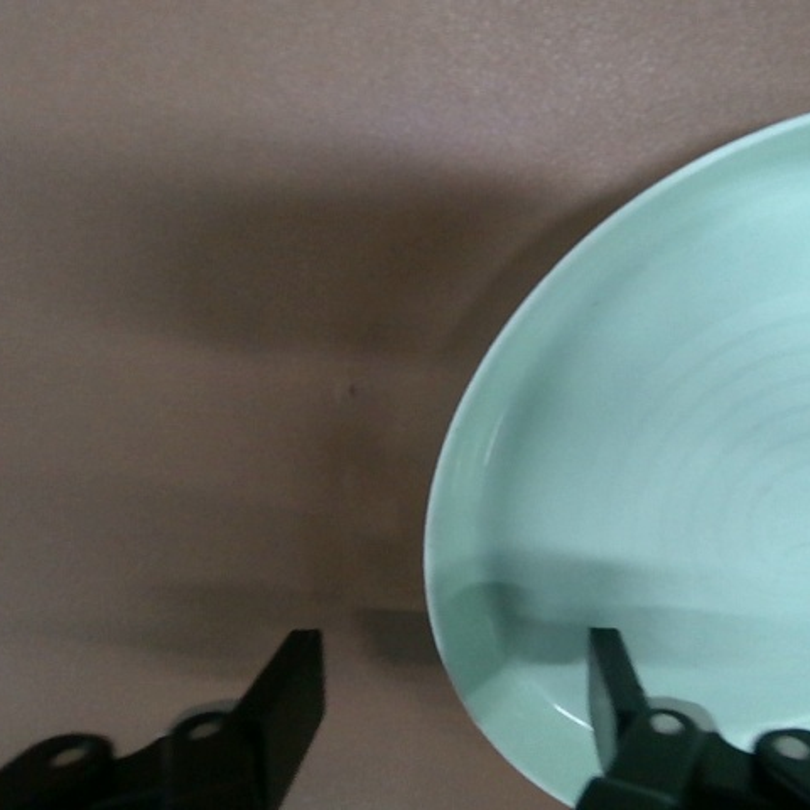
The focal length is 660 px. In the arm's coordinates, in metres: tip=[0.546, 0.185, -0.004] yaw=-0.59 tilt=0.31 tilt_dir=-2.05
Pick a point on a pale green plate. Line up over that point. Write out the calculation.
Pale green plate: pixel (793, 439)
Where the gripper would land: (453, 659)
Gap right in the picture ≈ 0.080 m
Gap up in the picture ≈ 0.056 m
Picture right, in the arm's axes = (cos(yaw), sin(yaw)) = (cos(-0.59), sin(-0.59)) = (0.831, -0.556)
Picture up, in the arm's axes = (-sin(yaw), cos(yaw)) = (0.556, 0.831)
Move = gap right × picture right + gap up × picture up = 0.080 × (0.831, -0.556) + 0.056 × (0.556, 0.831) = (0.098, 0.002) m
Goal = tip + move = (0.546, 0.185) + (0.098, 0.002) = (0.644, 0.187) m
Distance to move = √(0.098² + 0.002²) = 0.098 m
Lined up before the move (within 0.02 m)? 0.098 ≥ 0.02, so no
